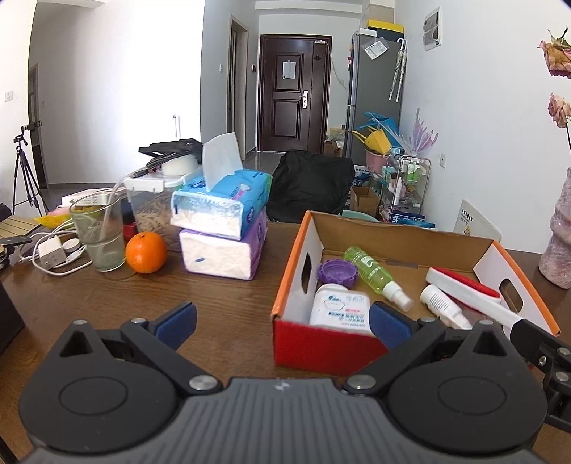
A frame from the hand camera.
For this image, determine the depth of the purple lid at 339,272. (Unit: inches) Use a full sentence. Looking through the camera, the purple lid at 339,272 is about 14.1 in away.
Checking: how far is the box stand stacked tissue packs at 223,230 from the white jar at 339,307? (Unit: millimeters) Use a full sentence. The vector from the box stand stacked tissue packs at 223,230 to the white jar at 339,307 has a length of 168 mm.
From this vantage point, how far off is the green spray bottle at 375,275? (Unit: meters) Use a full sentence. The distance between the lens and the green spray bottle at 375,275 is 0.342 m.
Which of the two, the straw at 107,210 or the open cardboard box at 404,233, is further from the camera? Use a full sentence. Checking the straw at 107,210 against the open cardboard box at 404,233, the farther from the camera turns out to be the open cardboard box.
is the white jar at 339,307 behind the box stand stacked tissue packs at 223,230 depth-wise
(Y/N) N
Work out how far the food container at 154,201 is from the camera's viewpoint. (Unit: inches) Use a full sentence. Relative to the camera, the food container at 154,201 sits at a depth of 14.8 in.
